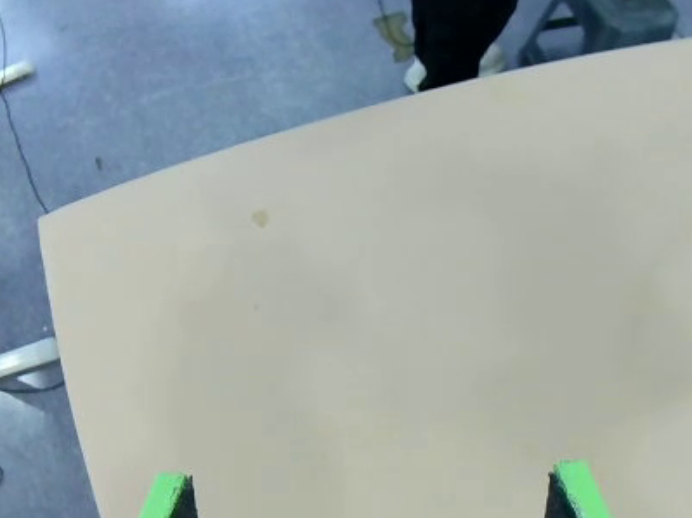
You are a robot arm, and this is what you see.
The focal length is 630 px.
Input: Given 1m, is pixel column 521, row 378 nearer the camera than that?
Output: yes
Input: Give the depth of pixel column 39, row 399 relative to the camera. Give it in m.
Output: 1.470m
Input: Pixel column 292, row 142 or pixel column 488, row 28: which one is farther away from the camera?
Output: pixel column 488, row 28
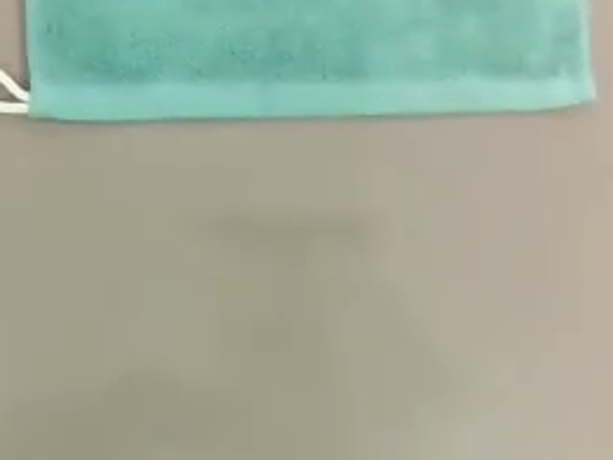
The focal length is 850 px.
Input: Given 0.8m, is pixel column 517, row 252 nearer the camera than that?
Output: yes
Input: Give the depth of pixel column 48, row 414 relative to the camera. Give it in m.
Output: 0.414m
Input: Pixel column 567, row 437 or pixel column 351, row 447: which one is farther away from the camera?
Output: pixel column 567, row 437
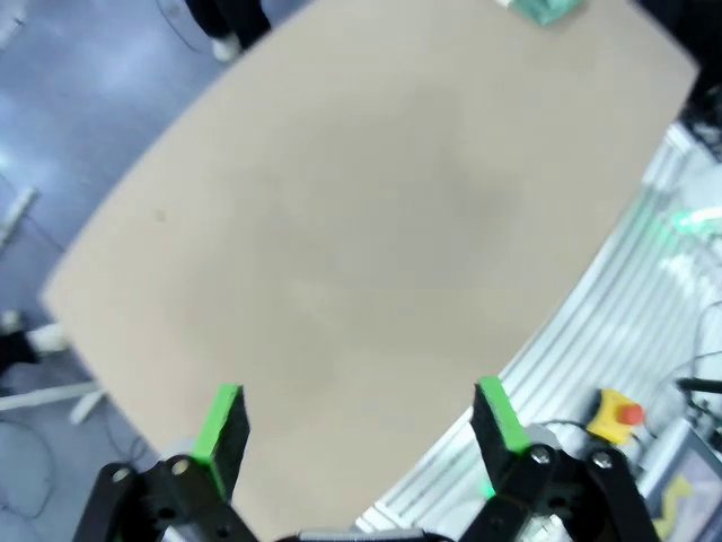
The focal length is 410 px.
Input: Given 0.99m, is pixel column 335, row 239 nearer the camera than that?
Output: yes
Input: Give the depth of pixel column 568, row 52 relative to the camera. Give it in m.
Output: 0.561m
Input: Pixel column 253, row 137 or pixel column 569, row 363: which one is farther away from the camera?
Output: pixel column 569, row 363
